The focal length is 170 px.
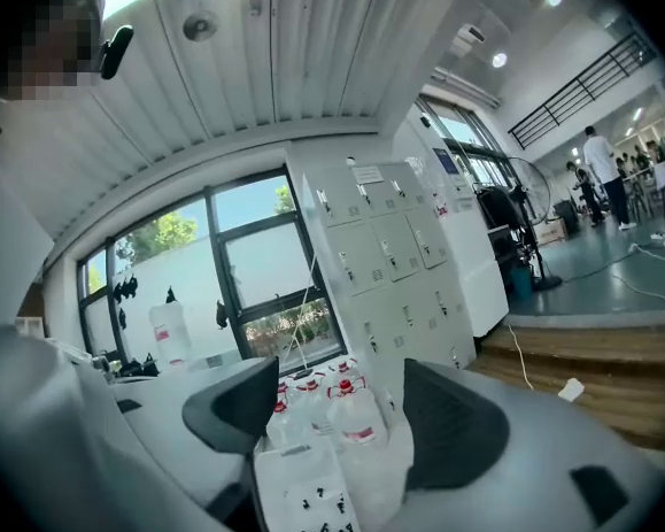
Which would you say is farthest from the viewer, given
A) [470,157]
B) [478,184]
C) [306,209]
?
[470,157]

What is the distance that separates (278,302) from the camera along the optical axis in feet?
5.25

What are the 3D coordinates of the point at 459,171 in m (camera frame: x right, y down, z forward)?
(1.931, -1.466, 2.111)

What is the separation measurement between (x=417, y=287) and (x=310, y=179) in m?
1.03

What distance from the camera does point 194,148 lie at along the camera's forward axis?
4.531ft

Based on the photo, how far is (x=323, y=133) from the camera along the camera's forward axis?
175.1 centimetres

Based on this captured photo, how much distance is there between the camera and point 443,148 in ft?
7.10

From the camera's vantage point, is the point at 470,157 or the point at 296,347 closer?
the point at 296,347

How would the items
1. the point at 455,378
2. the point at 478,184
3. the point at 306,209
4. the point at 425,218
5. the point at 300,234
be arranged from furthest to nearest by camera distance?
the point at 478,184, the point at 300,234, the point at 306,209, the point at 425,218, the point at 455,378

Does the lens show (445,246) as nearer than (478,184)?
Yes

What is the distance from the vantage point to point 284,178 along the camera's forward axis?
1932 mm

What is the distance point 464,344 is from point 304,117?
273.4cm

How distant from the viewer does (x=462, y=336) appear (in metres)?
1.07

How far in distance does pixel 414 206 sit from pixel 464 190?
5.396ft

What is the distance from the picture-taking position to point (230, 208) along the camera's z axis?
69.63 inches

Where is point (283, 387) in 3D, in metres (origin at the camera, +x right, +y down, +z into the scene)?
(-0.358, 0.862, 1.056)

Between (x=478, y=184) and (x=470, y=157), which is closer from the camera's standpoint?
(x=478, y=184)

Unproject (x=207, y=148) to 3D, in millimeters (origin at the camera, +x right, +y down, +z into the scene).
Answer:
(-1309, -1231, 1407)

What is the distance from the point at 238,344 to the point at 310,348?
2.291 ft

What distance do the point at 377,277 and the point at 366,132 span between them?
6.612 feet

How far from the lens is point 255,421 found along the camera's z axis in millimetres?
58

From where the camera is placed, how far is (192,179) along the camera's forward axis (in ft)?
4.91

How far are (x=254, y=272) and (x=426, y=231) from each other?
62.57 inches
